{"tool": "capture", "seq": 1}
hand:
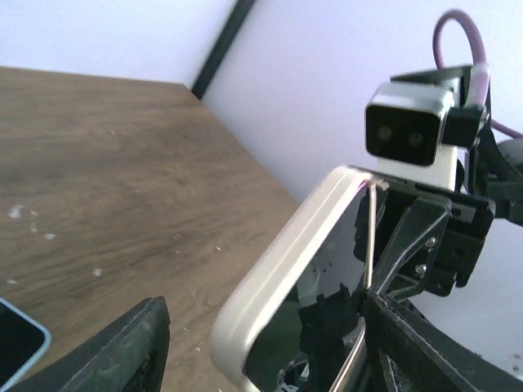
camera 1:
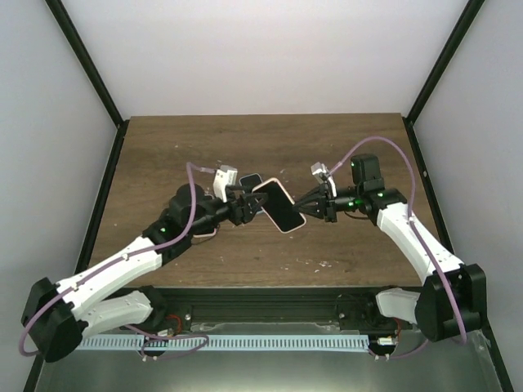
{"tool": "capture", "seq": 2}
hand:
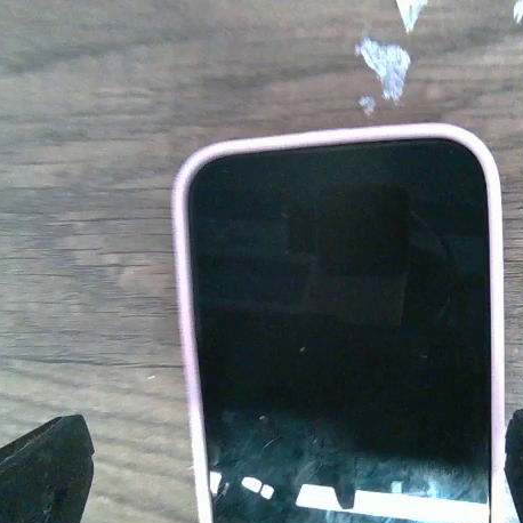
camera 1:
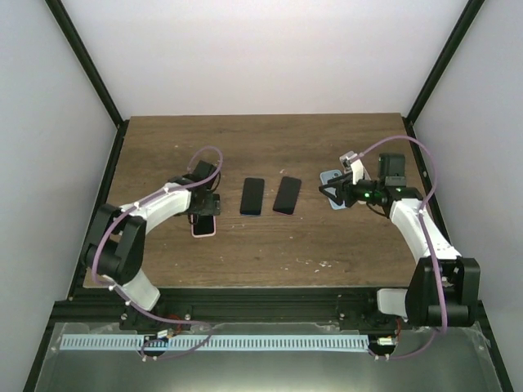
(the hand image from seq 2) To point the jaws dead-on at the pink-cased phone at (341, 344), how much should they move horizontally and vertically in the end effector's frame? Right by 1.1 centimetres, then up by 1.2 centimetres
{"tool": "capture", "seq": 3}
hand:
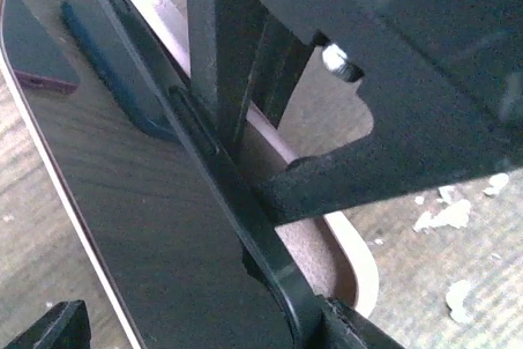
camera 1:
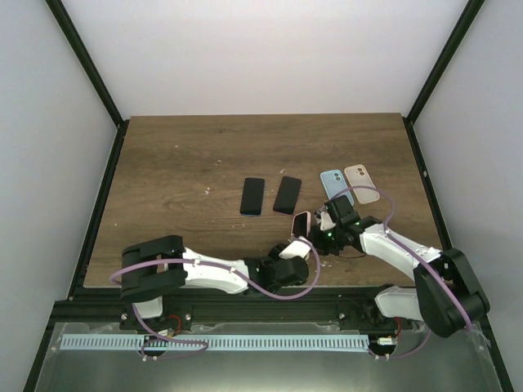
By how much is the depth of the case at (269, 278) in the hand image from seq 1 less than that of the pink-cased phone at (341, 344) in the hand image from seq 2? 2.8 centimetres
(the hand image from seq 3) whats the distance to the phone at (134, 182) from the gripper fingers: Approx. 4.0 centimetres
